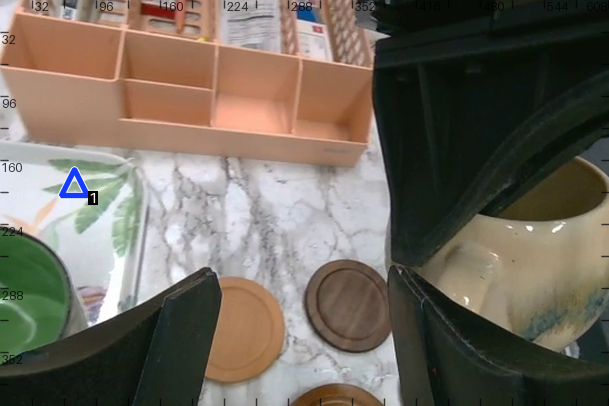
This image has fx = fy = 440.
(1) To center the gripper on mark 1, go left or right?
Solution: Left.
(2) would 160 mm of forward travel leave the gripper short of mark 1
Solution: Yes.
